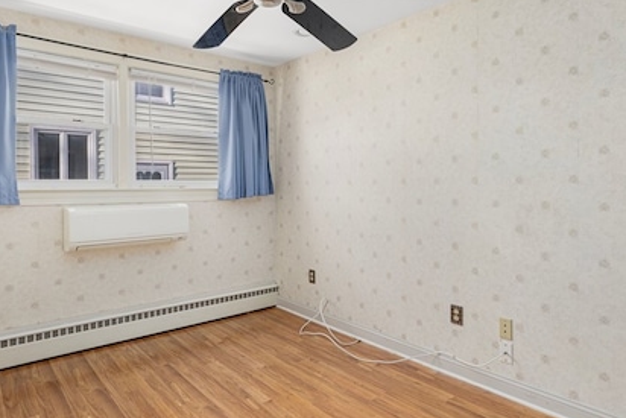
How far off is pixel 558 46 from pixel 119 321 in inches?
133

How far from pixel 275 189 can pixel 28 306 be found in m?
2.09

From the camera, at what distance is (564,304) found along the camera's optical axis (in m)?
1.97

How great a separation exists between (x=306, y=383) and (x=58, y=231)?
1.98m

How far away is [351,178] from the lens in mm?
3143

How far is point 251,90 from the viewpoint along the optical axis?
12.1 ft

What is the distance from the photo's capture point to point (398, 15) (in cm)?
263

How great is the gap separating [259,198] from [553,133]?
260cm

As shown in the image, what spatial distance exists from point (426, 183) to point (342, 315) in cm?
132

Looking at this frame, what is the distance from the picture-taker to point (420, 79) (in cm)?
259

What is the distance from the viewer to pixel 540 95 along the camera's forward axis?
2010mm

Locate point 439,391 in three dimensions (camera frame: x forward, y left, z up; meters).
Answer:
(2.32, -0.74, -1.05)

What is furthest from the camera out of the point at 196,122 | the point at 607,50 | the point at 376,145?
the point at 196,122

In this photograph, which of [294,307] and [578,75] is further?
[294,307]

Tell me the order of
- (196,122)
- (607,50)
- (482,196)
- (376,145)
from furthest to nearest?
(196,122)
(376,145)
(482,196)
(607,50)

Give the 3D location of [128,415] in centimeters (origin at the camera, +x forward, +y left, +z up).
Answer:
(218, 94, -106)

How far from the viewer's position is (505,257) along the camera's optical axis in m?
2.20

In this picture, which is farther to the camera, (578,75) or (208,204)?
(208,204)

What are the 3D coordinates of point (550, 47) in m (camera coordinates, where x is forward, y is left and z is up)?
(1.96, -1.23, 0.83)

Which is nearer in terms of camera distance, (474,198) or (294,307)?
(474,198)

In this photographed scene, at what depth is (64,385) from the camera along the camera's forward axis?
2.51m

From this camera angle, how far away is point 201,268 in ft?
11.6

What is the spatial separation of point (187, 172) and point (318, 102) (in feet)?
4.20
